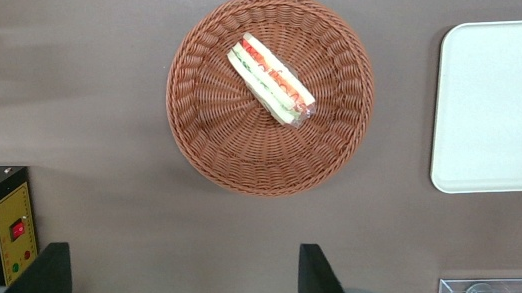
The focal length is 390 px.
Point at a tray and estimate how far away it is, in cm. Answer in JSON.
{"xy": [485, 105], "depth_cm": 59.3}
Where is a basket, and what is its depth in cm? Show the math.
Pixel: (205, 121)
Edge pixels: (166, 94), (373, 94)
Size in the image = 373 - 166 = 207 px
True size ~ 29.0 cm
Depth = focal length * true size / size in the image = 390 * 29.0 / 207 = 54.6 cm
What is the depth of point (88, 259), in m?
0.680
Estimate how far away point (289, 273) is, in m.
0.673
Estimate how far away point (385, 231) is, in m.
0.649
